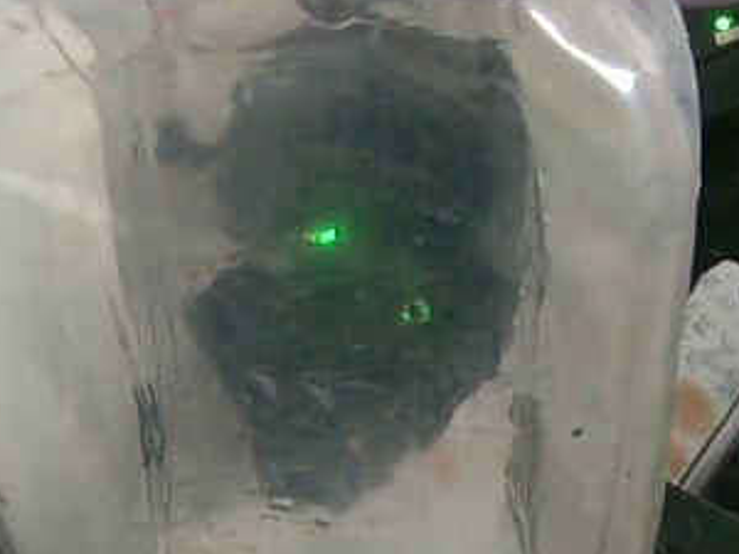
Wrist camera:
Guess how far pixel (x=99, y=326) is from the lens.
A) 2.9 inches B) 11.1 inches C) 21.6 inches D) 5.7 inches
Answer: A
depth from camera for pixel (x=146, y=348)
A) 3.0 inches B) 2.1 inches C) 1.0 inches D) 1.5 inches
Answer: A
Compute the depth of pixel (x=237, y=523) in camera coordinates.
A) 1.9 inches B) 0.6 inches C) 1.1 inches D) 3.2 inches
Answer: D
Estimate depth: pixel (x=87, y=193).
A) 4.3 inches B) 2.8 inches
Answer: B
